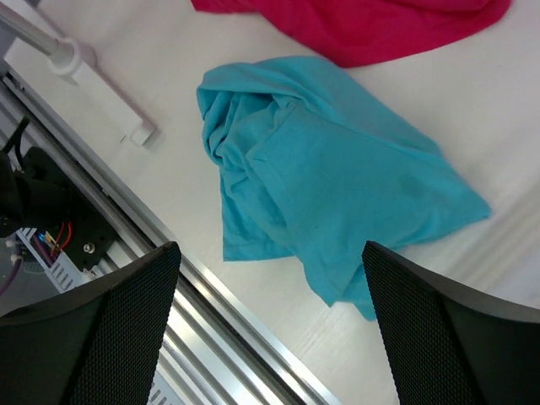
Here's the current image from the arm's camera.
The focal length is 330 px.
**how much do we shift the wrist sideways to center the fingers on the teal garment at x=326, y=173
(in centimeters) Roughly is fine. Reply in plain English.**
For the teal garment at x=326, y=173: 5 cm right.

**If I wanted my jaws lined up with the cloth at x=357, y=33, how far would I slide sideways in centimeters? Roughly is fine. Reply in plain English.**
Estimate: 9 cm right.

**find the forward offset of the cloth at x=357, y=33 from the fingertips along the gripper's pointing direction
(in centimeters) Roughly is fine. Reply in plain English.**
28 cm forward.

